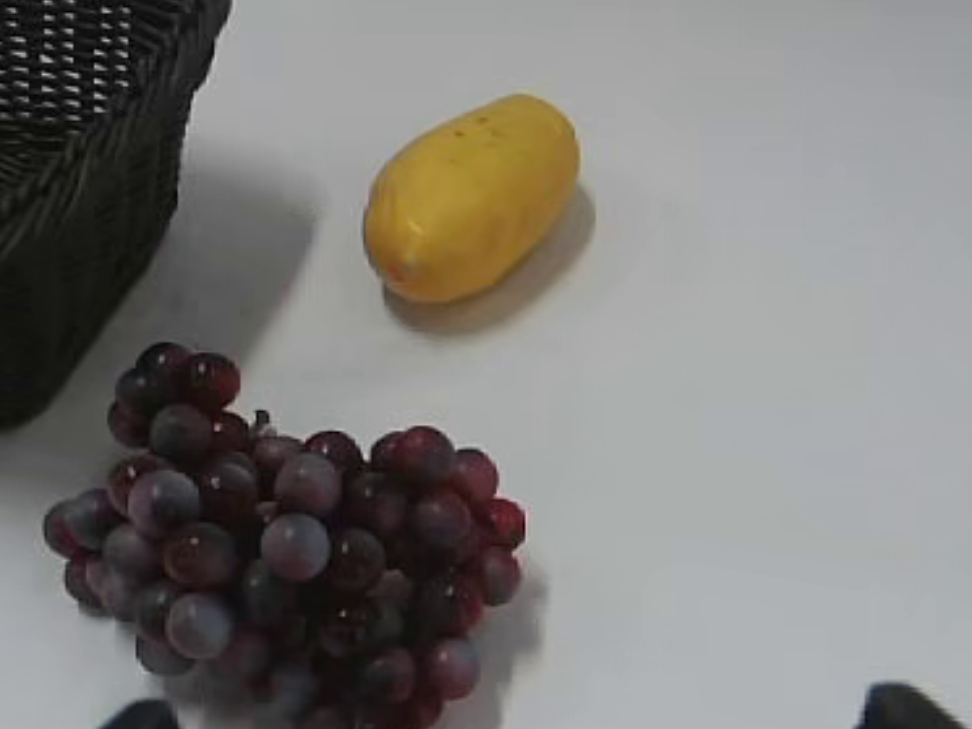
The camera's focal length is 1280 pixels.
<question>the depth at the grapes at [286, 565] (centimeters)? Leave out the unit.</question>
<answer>34.1</answer>
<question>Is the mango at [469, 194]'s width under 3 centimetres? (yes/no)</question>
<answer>no</answer>
